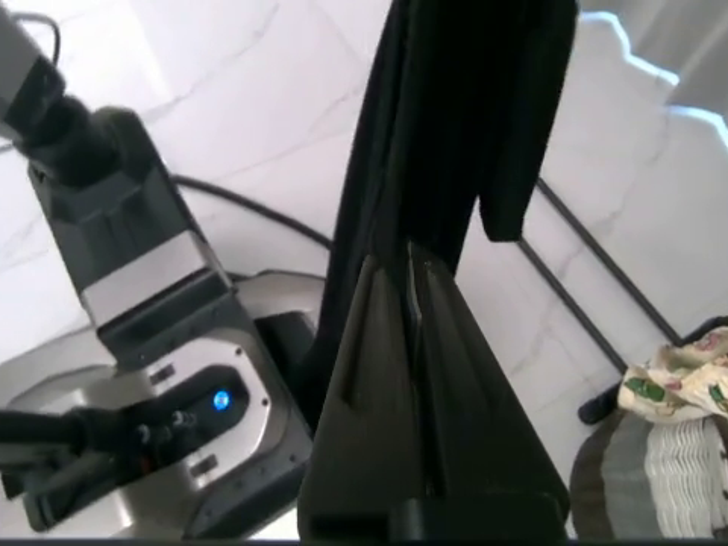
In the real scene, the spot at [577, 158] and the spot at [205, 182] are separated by 92.3 centimetres, point to point.
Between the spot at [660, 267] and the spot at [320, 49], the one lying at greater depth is the spot at [320, 49].
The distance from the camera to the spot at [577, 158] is 124.7 centimetres.
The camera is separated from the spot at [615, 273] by 111.6 centimetres.
